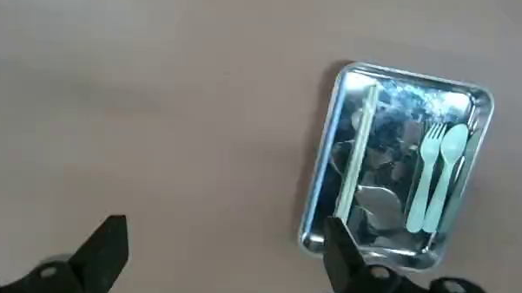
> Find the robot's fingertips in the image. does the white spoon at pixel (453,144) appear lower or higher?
higher
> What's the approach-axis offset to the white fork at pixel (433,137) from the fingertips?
~11.7 inches
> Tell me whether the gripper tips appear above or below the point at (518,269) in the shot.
above
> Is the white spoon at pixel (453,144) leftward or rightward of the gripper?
right
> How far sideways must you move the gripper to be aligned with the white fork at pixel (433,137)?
right: 10.1 inches
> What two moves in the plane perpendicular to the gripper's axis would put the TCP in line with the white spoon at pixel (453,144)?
right: 11.1 inches; down: 1.1 inches
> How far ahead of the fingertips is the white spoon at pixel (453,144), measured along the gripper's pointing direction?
~11.6 inches
